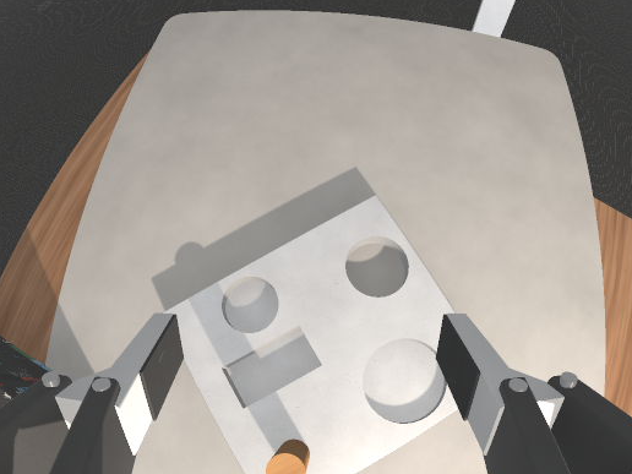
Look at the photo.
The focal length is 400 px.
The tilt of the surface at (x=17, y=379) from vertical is 0°.
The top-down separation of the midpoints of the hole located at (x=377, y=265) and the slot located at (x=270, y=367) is 92 millimetres.
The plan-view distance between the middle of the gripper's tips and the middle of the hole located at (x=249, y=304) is 55 millimetres.
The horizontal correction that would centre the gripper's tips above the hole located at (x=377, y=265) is 70 millimetres.
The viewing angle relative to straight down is 21°.
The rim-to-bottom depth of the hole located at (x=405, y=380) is 7 millimetres.
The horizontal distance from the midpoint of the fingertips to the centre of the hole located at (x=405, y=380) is 54 millimetres.
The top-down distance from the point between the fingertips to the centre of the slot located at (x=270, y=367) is 29 millimetres.
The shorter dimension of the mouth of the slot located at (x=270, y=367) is 28 millimetres.
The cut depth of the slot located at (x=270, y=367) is 11 millimetres.
